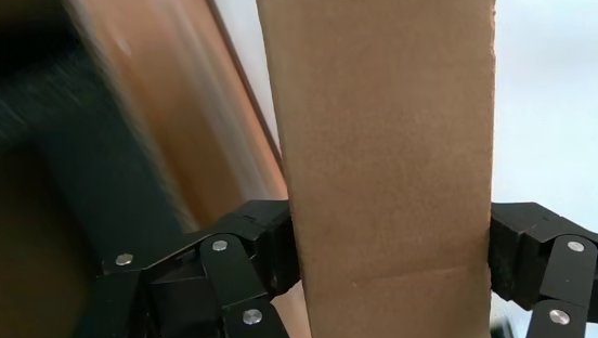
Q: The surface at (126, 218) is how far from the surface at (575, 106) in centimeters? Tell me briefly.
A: The 3D distance between the surface at (575, 106) and the surface at (126, 218) comes to 46.2 cm.
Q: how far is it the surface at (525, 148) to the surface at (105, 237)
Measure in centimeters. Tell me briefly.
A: As the crow flies, the surface at (525, 148) to the surface at (105, 237) is 44.4 cm.
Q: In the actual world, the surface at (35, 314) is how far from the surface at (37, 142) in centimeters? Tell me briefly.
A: The distance separating the surface at (35, 314) and the surface at (37, 142) is roughly 17.3 cm.
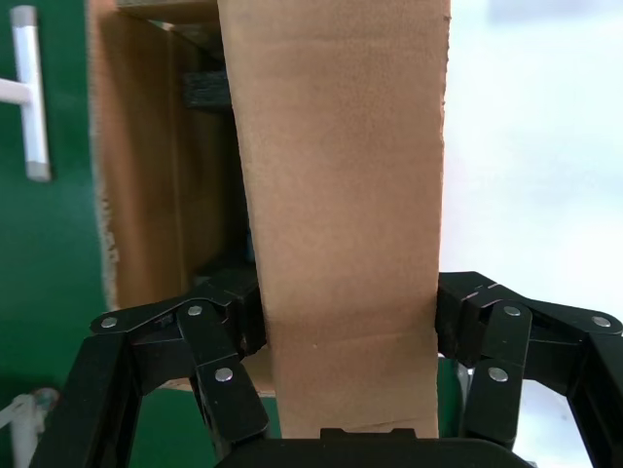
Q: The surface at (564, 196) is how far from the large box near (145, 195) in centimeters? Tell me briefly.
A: The 3D distance between the large box near (145, 195) and the surface at (564, 196) comes to 50.4 cm.
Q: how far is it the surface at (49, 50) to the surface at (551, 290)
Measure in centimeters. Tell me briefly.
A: As the crow flies, the surface at (49, 50) to the surface at (551, 290) is 138.5 cm.
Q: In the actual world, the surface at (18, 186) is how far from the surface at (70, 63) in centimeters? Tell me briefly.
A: The distance separating the surface at (18, 186) and the surface at (70, 63) is roughly 43.1 cm.
